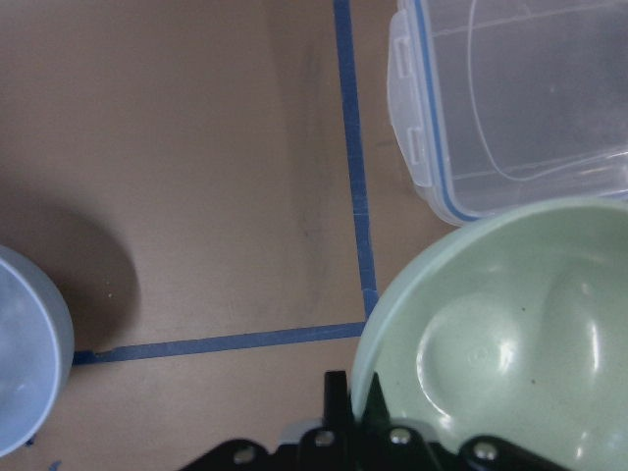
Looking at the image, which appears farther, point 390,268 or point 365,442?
point 390,268

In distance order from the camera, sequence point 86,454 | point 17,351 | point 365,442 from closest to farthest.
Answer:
point 365,442 → point 17,351 → point 86,454

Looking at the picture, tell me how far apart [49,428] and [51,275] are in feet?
0.362

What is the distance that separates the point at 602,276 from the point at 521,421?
6.7cm

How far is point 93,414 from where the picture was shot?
31.4 centimetres

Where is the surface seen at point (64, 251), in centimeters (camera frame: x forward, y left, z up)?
(29.7, 16.4, -1.1)

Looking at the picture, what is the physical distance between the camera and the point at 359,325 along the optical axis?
0.305 metres

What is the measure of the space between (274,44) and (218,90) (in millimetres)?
44

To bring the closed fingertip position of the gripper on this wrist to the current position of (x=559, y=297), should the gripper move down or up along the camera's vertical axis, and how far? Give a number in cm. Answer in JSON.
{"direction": "up", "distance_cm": 3.3}

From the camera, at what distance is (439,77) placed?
0.280 m

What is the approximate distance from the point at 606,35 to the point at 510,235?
19.9 cm

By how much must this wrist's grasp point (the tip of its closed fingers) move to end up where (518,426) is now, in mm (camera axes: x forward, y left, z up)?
(26, -71, -21)

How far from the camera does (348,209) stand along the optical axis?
11.56 inches

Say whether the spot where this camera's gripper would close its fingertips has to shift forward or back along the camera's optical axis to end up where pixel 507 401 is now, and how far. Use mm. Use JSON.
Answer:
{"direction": "forward", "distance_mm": 27}

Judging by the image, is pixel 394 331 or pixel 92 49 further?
pixel 92 49

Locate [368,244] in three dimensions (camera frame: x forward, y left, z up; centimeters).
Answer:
(29.7, -3.4, -0.6)

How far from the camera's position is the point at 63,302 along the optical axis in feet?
0.899

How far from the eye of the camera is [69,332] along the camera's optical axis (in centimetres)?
26.9

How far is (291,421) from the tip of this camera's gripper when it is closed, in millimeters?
173

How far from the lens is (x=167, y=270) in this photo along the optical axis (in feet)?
0.981

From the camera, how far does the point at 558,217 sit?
155 millimetres

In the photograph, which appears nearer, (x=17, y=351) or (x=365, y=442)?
(x=365, y=442)

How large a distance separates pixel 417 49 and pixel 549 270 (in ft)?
0.385

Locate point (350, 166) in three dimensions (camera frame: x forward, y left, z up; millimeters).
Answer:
(289, -22, 44)

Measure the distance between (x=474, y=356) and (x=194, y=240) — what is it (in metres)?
0.186

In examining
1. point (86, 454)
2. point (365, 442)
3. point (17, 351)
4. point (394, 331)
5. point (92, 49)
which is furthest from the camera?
point (86, 454)

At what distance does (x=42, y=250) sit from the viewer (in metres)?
0.297
